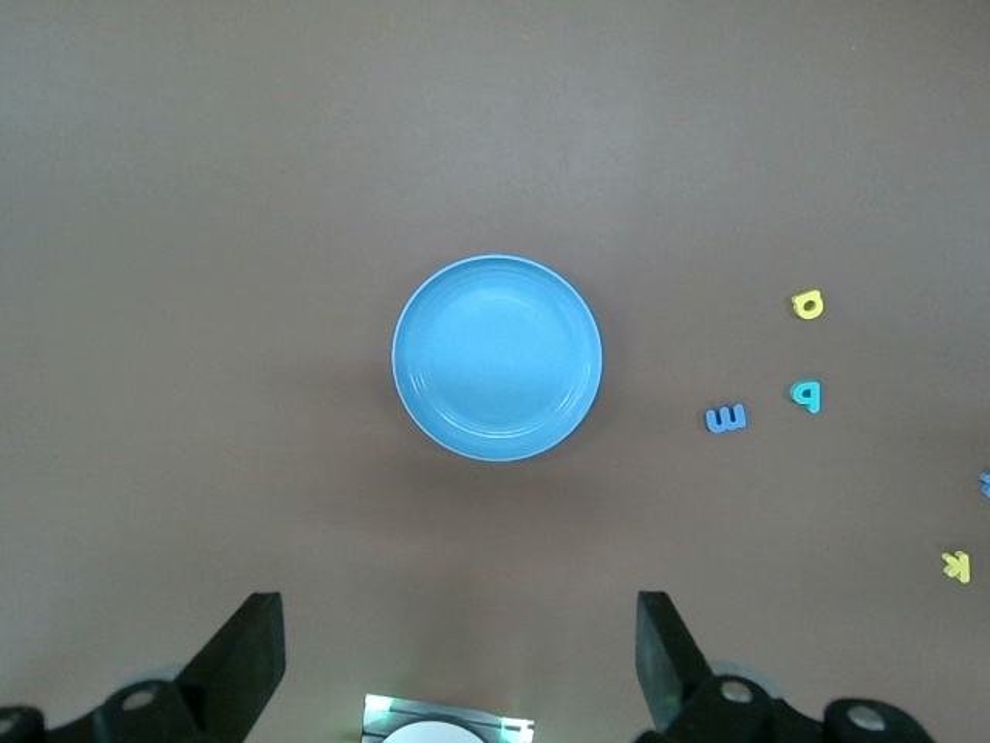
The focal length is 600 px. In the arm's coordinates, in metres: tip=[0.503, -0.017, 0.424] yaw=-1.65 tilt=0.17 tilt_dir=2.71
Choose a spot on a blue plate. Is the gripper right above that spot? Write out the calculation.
Blue plate: at (497, 347)
Spot straight below the gripper: (514, 334)
Offset right in the picture ~ -0.017 m
Offset up in the picture ~ -0.013 m
Picture right, in the arm's axes = (cos(yaw), sin(yaw)) = (cos(-1.65), sin(-1.65)) = (-0.079, -0.997)
Picture up, in the arm's axes = (-sin(yaw), cos(yaw)) = (0.997, -0.079)
Move = offset right * picture right + offset up * picture up = -0.017 * (-0.079, -0.997) + (-0.013) * (0.997, -0.079) = (-0.012, 0.018) m
Goal = tip + move = (0.503, -0.017) + (-0.012, 0.018) = (0.491, 0.001) m
Distance to move = sqrt((-0.012)**2 + 0.018**2) = 0.022 m
Lined up (within 0.02 m)? 0.022 >= 0.02, so no
